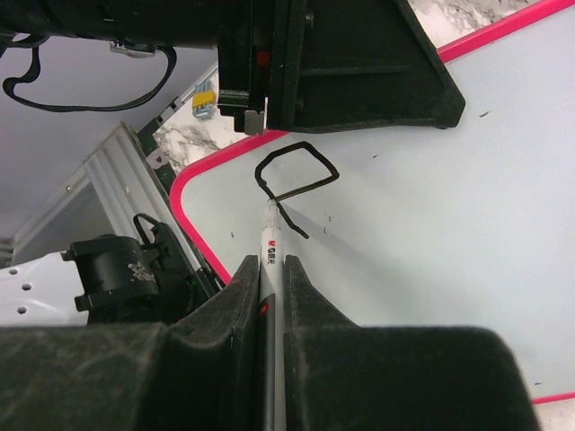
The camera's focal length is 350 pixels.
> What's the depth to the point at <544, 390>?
0.257 m
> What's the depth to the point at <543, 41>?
0.133 m
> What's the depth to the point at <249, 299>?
0.096 m
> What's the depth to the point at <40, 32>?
0.126 m
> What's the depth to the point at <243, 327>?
0.077 m
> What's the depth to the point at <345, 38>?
0.122 m
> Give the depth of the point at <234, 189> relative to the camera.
0.179 m
